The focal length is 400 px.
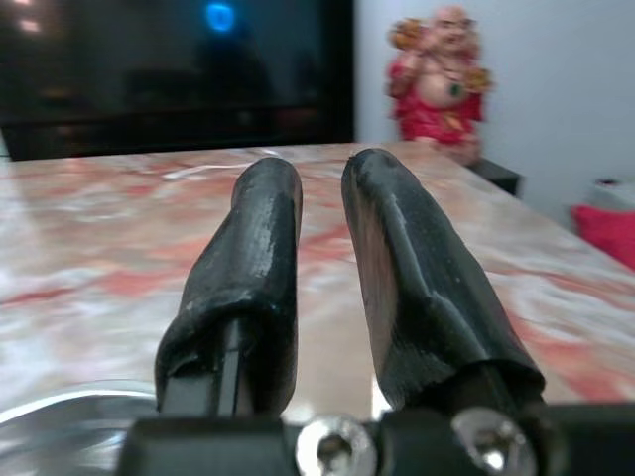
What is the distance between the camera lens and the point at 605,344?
0.928 ft

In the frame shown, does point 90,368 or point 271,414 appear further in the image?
point 90,368

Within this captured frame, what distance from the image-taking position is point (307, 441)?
5.4 centimetres

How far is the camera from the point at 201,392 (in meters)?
0.070

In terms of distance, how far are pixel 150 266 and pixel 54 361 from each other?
13.2 centimetres

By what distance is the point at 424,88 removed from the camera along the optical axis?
3.366 ft

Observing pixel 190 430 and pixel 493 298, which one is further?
pixel 493 298

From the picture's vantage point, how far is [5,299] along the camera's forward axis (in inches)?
13.02

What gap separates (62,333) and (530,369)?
0.317 m

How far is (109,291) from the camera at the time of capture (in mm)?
342

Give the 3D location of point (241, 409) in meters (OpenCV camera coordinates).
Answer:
(-0.013, 0.031, 0.070)

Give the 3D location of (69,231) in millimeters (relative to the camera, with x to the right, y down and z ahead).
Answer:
(-286, -2, 462)

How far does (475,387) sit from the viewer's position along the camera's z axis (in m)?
0.068

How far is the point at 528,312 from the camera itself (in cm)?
31.6

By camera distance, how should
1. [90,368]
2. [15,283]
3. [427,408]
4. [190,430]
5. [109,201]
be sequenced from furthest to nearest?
[109,201] → [15,283] → [90,368] → [427,408] → [190,430]

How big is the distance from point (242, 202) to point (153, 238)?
1.316 ft

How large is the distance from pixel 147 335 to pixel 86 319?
6.0cm

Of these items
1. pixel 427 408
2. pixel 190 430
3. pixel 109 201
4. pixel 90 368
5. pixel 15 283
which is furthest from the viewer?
pixel 109 201

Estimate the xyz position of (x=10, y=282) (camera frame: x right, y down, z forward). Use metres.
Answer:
(-0.274, 0.044, 0.357)

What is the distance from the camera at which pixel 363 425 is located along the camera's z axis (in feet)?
0.193

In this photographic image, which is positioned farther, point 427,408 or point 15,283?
point 15,283

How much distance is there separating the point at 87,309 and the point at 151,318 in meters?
0.058

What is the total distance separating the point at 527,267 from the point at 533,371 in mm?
351
